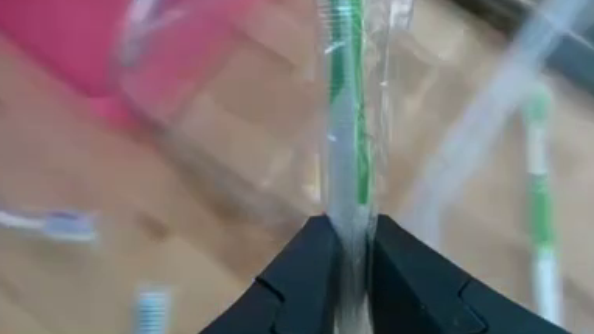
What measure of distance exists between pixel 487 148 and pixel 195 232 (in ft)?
0.70

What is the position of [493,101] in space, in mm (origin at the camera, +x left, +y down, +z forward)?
(-148, -49, 376)

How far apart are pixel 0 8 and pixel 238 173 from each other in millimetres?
207

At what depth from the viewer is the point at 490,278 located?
339 mm

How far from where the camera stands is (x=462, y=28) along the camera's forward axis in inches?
15.35

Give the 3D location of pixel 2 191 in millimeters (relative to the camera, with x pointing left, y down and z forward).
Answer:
(187, 16, 324)

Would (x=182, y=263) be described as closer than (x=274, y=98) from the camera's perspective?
Yes

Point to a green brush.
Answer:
(342, 66)

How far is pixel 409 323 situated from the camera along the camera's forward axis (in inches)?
2.98

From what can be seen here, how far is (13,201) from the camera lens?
1.061 feet

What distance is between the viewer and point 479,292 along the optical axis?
7.1cm

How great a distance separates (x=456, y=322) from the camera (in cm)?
6.4

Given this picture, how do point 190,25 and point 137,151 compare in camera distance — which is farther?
point 190,25

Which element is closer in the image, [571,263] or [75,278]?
[75,278]

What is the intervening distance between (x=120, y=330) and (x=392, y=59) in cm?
26.1

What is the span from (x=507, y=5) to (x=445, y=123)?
0.11 meters

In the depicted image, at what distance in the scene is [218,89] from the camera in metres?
0.36

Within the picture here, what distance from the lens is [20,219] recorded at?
31.8 cm
